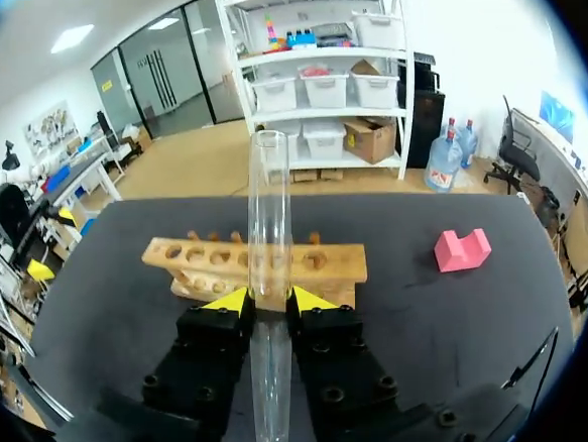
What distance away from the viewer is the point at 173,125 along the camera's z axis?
307.8cm

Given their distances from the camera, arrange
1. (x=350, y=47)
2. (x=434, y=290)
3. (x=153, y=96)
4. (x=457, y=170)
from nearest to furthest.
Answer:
(x=434, y=290), (x=350, y=47), (x=457, y=170), (x=153, y=96)

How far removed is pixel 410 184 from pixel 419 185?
0.238 ft

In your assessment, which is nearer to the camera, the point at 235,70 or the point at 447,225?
the point at 447,225

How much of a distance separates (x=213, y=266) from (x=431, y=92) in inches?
70.87

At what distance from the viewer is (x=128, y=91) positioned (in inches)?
97.03

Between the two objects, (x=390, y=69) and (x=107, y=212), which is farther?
(x=390, y=69)

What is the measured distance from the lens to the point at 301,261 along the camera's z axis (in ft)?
0.598

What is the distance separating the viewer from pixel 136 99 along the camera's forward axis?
8.607 ft

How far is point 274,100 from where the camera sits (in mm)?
1230

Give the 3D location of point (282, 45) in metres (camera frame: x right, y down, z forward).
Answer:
(-0.046, -1.128, 1.034)

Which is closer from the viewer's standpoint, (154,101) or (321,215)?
(321,215)

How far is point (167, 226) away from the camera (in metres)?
0.358

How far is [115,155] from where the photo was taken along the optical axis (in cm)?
231.6

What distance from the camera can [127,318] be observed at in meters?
0.224

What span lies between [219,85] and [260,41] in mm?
1808

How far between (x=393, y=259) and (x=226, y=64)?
3.395 metres

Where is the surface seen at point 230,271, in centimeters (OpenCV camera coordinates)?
(-5.6, 4.6, 18.3)

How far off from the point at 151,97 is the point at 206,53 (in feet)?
4.299

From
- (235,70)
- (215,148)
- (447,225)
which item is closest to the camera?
(447,225)

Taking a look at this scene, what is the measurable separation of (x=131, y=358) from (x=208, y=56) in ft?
11.569

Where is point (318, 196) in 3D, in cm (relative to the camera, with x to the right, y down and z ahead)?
(4.2, -4.3, 37.1)

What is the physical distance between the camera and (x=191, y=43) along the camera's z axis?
2.055 meters
